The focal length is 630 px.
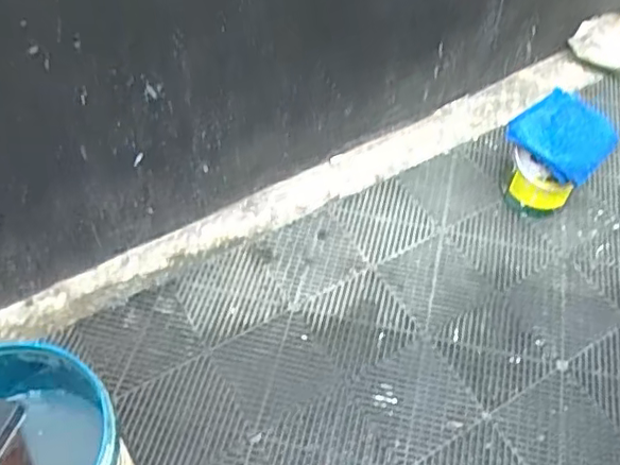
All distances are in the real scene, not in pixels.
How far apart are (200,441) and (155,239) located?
0.51m

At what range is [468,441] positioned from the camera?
1180 mm

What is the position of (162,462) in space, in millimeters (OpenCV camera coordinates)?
(-266, 418, 1167)

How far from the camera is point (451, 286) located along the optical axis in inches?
54.60

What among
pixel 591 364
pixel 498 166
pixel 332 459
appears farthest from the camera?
pixel 498 166

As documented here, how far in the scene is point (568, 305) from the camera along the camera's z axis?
1366 millimetres

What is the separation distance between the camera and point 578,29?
73.09 inches

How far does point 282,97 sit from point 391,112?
1.142 feet

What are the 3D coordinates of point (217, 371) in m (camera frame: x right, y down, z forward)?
(-0.185, 0.276, 1.275)

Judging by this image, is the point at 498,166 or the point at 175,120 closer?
the point at 175,120

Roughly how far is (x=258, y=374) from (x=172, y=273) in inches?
12.81

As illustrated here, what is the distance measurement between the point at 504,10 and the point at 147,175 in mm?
998

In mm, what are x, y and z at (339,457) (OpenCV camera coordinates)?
(54, 414, 1165)

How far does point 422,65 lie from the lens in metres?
1.59

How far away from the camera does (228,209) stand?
1.53 m

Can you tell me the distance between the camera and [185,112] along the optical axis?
1281mm

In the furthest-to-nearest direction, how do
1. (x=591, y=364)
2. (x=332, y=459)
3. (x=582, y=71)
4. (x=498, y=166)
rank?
(x=582, y=71) → (x=498, y=166) → (x=591, y=364) → (x=332, y=459)

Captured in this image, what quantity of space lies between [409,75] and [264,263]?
2.011ft

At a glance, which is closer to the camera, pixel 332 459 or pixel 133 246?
pixel 332 459

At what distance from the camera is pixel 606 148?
53.15 inches

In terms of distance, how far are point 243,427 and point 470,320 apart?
51.6cm

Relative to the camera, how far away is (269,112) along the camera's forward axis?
4.706 feet

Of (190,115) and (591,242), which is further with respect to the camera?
(591,242)
